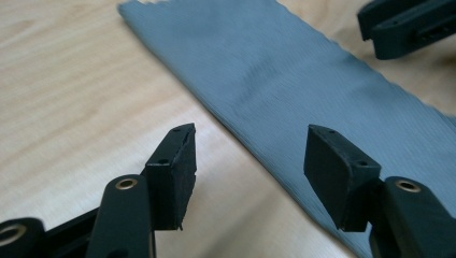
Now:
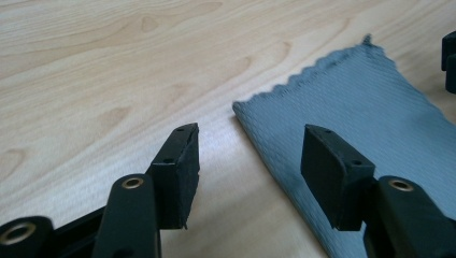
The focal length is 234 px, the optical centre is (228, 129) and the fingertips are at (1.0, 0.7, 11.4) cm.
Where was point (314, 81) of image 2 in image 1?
out of view
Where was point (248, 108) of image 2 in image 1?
[135, 11]
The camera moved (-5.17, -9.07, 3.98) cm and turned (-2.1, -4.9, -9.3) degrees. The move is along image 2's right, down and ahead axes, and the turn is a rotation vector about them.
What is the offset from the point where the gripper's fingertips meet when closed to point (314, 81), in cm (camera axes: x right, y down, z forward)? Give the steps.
Match in image 1: out of view, so can't triangulate
Depth ≈ 15.4 cm
Right of the camera = (x − centre x) × depth / focal length = (314 − 228) × 15.4 / 234 = 5.7 cm
Down from the camera = (y − centre y) × depth / focal length = (81 − 129) × 15.4 / 234 = -3.2 cm
From the fingertips = (right, down, depth) − fingertips = (5.7, -3.2, 15.4) − (1.0, 0.7, 11.4) = (4.7, -3.9, 4.0) cm
Is that point where the fingertips would close? no
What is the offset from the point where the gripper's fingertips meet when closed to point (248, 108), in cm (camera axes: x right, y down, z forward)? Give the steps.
Match in image 1: (135, 11)
Lens distortion: small
Without the rotation = (135, 11) rotated by (2.1, 4.9, 9.3) degrees = (176, -9)
Shift in y = -9 − 108 = -117 px
Pixels from centre = -9 − 129 = -138 px
Depth = (focal length × move down − pixels from centre × move ahead) / shift = (234 × (-9.07) − (-138) × 3.98) / (-117) = (-2122.38 − (-549.24)) / (-117) = -1573.14 / (-117) = 13.4 cm
Right of the camera = (x − centre x) × depth / focal length = (248 − 228) × 13.4 / 234 = 1.1 cm
Down from the camera = (y − centre y) × depth / focal length = (108 − 129) × 13.4 / 234 = -1.2 cm
From the fingertips = (right, down, depth) − fingertips = (1.1, -1.2, 13.4) − (1.0, 0.7, 11.4) = (0.1, -1.9, 2.0) cm
Is that point where the fingertips would close? no
